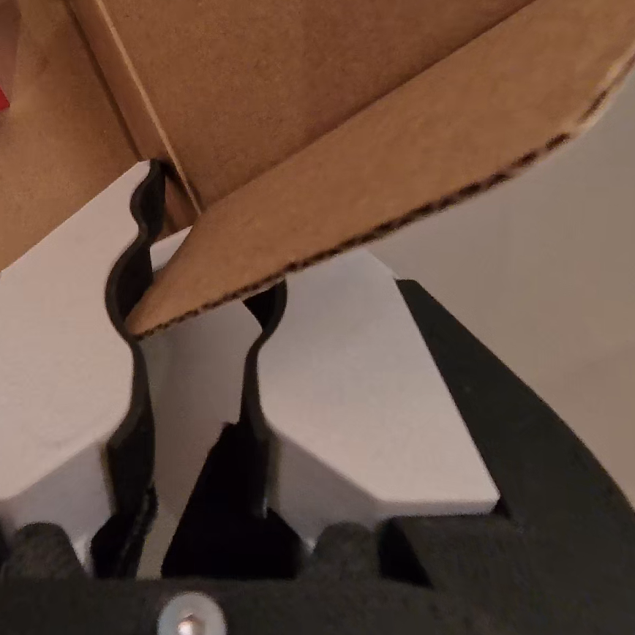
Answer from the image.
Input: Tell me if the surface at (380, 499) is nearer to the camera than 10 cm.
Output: Yes
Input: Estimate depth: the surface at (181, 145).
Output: 12.5 cm
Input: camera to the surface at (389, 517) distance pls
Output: 6.9 cm
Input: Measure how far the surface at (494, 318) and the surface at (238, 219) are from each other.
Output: 13.1 cm
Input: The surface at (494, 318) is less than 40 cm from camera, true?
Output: Yes
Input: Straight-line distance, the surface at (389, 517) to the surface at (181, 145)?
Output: 8.9 cm
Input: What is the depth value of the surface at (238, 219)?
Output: 9.5 cm
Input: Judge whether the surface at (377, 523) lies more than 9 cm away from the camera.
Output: No
